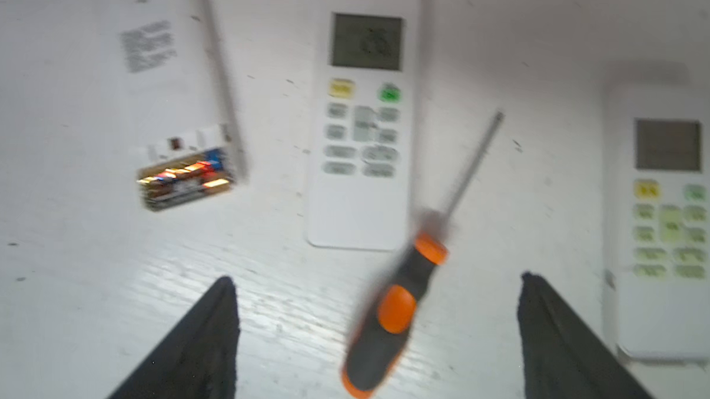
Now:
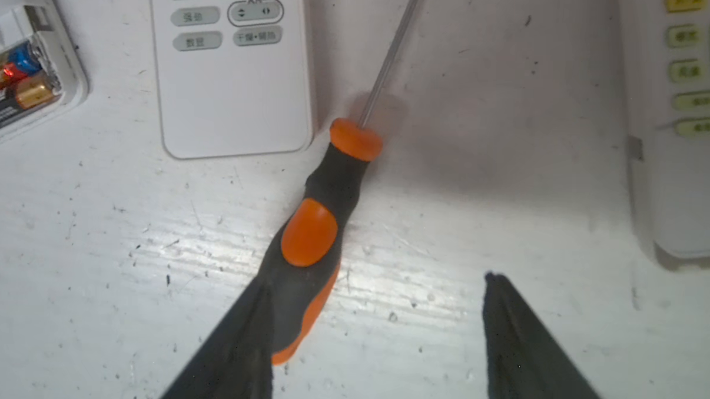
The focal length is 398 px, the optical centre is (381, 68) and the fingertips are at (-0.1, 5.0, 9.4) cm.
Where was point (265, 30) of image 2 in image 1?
[384, 168]
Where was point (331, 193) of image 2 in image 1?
[415, 284]
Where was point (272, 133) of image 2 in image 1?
[380, 237]
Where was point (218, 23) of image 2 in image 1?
[354, 159]
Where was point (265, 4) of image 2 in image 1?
[387, 152]
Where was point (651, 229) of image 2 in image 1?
[615, 334]
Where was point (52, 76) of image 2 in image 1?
[231, 173]
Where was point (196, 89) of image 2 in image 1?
[334, 200]
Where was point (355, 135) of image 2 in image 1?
[432, 245]
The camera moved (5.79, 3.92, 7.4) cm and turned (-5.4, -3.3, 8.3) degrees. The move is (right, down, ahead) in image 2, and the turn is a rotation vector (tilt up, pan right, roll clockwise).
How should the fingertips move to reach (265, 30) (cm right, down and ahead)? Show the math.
In image 1: (384, 168)
Lens distortion: small
With the camera's turn undone = (384, 168) rotated by (5.4, 3.3, -8.3) degrees = (418, 126)
Shift in x = 418 − 265 = 153 px
Pixels from centre = 418 − 381 = 37 px
Depth = (focal length × move right − pixels from centre × move ahead) / shift = (398 × 5.79 − 37 × 7.4) / 153 = (2304.42 − 273.8) / 153 = 2030.62 / 153 = 13.3 cm
Right of the camera = (x − centre x) × depth / focal length = (265 − 381) × 13.3 / 398 = -3.9 cm
Down from the camera = (y − centre y) × depth / focal length = (30 − 68) × 13.3 / 398 = -1.3 cm
From the fingertips = (right, down, depth) − fingertips = (-3.9, -1.3, 13.3) − (-0.1, 5.0, 9.4) = (-3.8, -6.3, 3.9) cm
Between the fingers? no
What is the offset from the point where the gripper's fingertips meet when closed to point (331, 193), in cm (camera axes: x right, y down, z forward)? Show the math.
In image 1: (415, 284)
Lens distortion: small
With the camera's turn undone = (415, 284) rotated by (5.4, 3.3, -8.3) degrees = (463, 231)
Shift in x = 463 − 331 = 132 px
Pixels from centre = 463 − 381 = 82 px
Depth = (focal length × move right − pixels from centre × move ahead) / shift = (398 × 5.79 − 82 × 7.4) / 132 = (2304.42 − 606.8) / 132 = 1697.62 / 132 = 12.9 cm
Right of the camera ≈ -1.6 cm
Down from the camera ≈ 3.8 cm
From the fingertips = (right, down, depth) − fingertips = (-1.6, 3.8, 12.9) − (-0.1, 5.0, 9.4) = (-1.5, -1.2, 3.5) cm
Between the fingers? no
